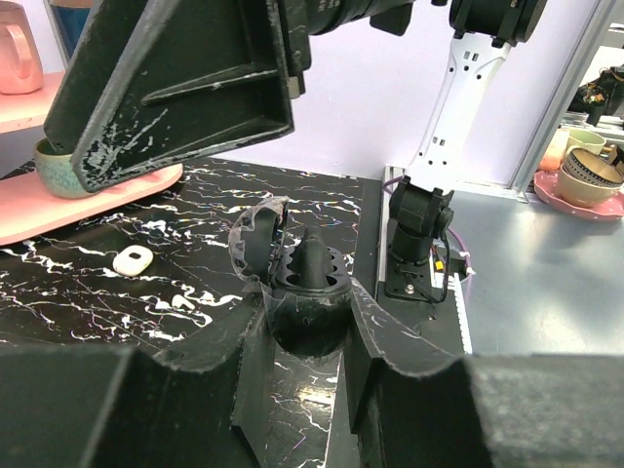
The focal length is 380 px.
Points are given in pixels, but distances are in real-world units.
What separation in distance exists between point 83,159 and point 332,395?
396mm

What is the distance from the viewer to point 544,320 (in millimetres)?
558

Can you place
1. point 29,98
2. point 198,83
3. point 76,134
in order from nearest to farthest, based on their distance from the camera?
point 198,83, point 76,134, point 29,98

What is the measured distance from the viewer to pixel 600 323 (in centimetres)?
56.1

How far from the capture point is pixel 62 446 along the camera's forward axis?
0.029m

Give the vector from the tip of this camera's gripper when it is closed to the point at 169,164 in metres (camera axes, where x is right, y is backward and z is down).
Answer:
(-0.052, 0.007, -0.047)

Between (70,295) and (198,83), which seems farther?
(70,295)

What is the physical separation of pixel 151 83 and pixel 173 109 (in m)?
0.011

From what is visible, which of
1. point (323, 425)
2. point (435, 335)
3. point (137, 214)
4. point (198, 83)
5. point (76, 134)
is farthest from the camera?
point (137, 214)

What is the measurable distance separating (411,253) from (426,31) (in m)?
0.437

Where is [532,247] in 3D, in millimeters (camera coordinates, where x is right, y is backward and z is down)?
(404, -694, 18)

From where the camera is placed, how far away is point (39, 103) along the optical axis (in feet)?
1.815

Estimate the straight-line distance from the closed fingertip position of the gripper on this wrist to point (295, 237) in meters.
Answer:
0.517

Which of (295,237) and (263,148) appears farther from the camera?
(263,148)

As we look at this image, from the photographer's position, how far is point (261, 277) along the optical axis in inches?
4.19

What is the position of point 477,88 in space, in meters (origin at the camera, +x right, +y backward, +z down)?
(0.196, -0.451, -0.179)

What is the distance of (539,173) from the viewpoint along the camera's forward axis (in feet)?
2.799

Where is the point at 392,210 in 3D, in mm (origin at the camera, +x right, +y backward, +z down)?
(117, -561, -41)

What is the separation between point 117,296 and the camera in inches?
20.98

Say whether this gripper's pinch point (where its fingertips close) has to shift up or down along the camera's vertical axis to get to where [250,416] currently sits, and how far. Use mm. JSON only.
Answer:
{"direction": "down", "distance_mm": 18}

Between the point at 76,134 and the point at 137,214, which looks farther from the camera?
the point at 137,214

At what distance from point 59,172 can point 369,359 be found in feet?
2.273

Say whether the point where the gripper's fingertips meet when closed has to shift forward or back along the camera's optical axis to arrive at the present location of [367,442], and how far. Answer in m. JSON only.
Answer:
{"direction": "back", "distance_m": 0.078}

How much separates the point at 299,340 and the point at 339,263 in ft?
0.096

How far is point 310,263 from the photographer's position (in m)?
0.110

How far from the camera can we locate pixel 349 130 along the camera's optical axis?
850mm

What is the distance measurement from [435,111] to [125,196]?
53.8cm
